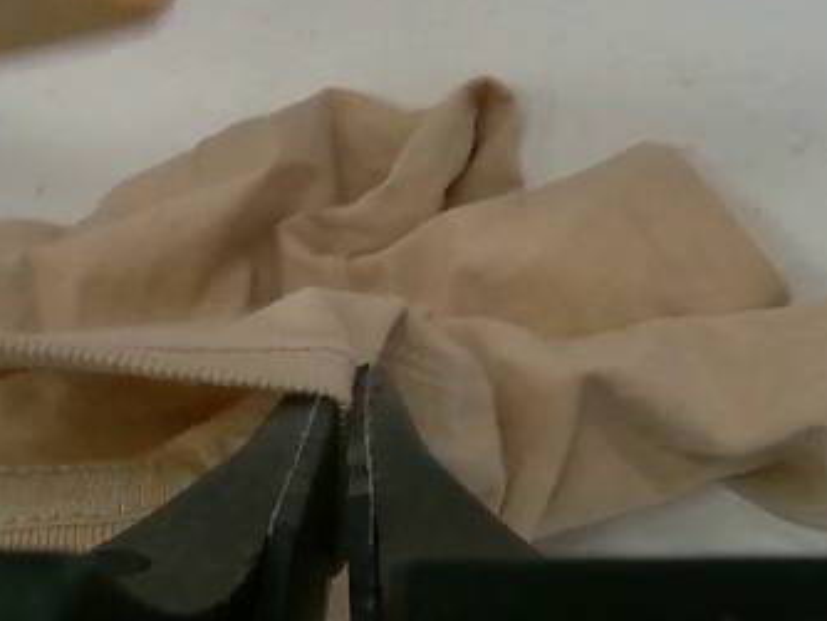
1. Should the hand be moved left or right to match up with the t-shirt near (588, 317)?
right
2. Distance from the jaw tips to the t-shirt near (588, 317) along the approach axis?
8.1 centimetres
